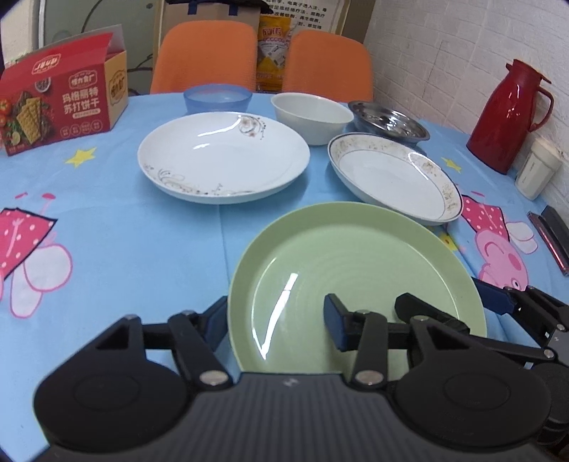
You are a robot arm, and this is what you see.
### Distance between the blue cartoon tablecloth at 107,220 and the spot at pixel 230,98 please
Use a full sentence.
The segment joining the blue cartoon tablecloth at 107,220 and the spot at pixel 230,98 has a length of 0.275 meters.

### Measure how far the spot at pixel 435,182 and the spot at pixel 424,148 are from each other. Use a full sentence.
The real-world distance between the spot at pixel 435,182 and the spot at pixel 424,148 is approximately 0.160 meters.

### Guess how far the blue cartoon tablecloth at 107,220 is from the lens. Use a full sentence.
The camera depth at the blue cartoon tablecloth at 107,220 is 0.190 meters.

